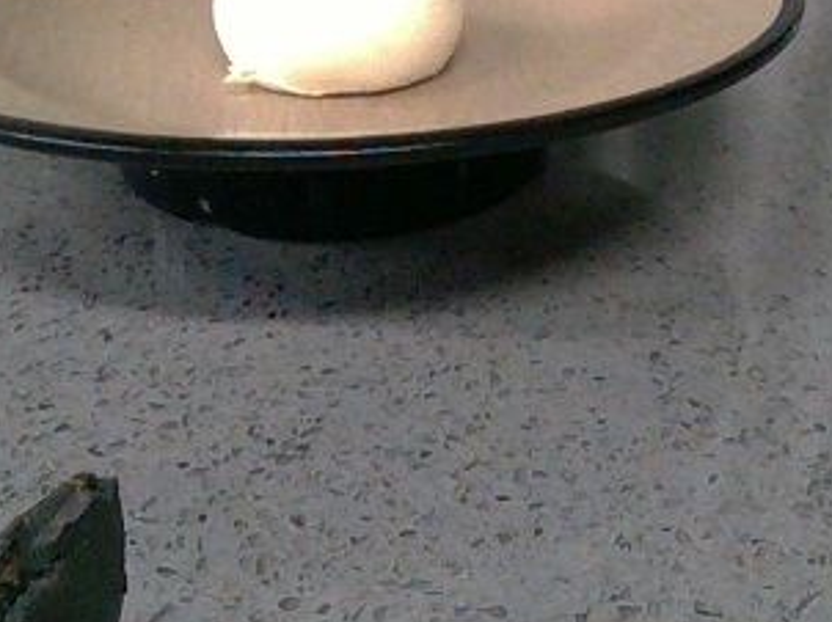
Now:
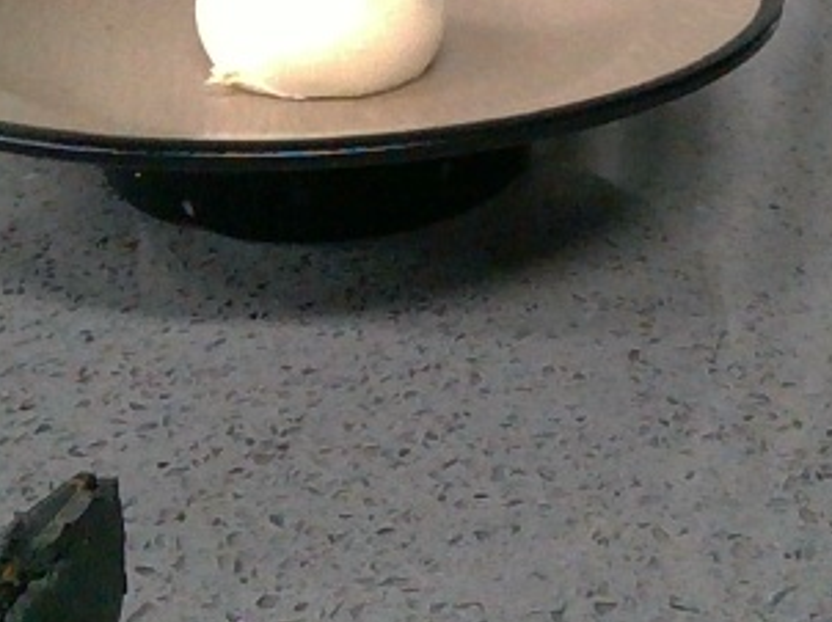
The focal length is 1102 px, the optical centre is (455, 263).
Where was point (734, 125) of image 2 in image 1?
[751, 126]
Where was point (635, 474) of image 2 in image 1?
[657, 478]
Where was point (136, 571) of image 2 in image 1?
[155, 571]
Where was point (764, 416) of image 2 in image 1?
[786, 420]
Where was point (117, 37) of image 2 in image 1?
[133, 34]
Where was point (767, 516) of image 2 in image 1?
[790, 520]
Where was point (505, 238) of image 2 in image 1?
[523, 238]
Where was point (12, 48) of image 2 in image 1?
[29, 44]
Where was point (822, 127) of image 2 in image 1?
out of view
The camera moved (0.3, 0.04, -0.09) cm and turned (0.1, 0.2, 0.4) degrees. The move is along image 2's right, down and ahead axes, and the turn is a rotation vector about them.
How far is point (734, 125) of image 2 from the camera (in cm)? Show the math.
In image 1: (751, 126)
Lens distortion: small
With the camera's turn undone = (751, 126) rotated by (-0.1, -0.2, -0.4) degrees = (746, 126)
Shift in x = 746 − 734 = 12 px
Pixels from centre = 746 − 455 = 291 px
Depth = (focal length × move right − pixels from centre × move ahead) ÷ shift = (1102 × 0.3 − 291 × (-0.09)) ÷ 12 = (330.6 − (-26.19)) ÷ 12 = 356.79 ÷ 12 = 29.7 cm
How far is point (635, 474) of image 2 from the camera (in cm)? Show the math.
In image 1: (657, 478)
Lens distortion: small
With the camera's turn undone = (657, 478) rotated by (-0.1, -0.2, -0.4) degrees = (655, 478)
Shift in x = 655 − 635 = 20 px
Pixels from centre = 655 − 455 = 200 px
Depth = (focal length × move right − pixels from centre × move ahead) ÷ shift = (1102 × 0.3 − 200 × (-0.09)) ÷ 20 = (330.6 − (-18)) ÷ 20 = 348.6 ÷ 20 = 17.4 cm
